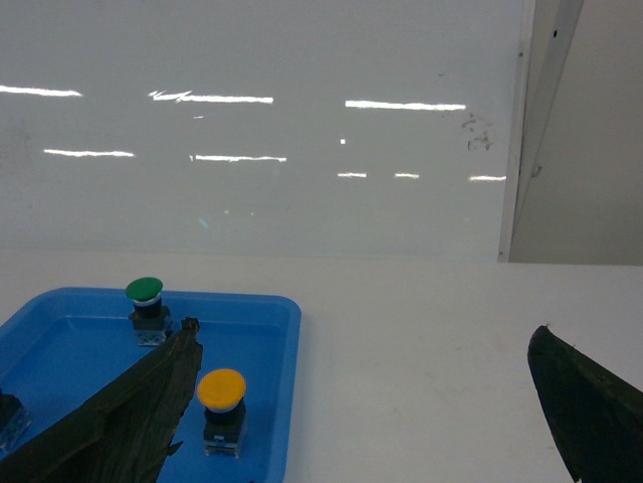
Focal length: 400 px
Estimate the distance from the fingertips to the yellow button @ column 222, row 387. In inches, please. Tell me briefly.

About 10.2 inches straight-line.

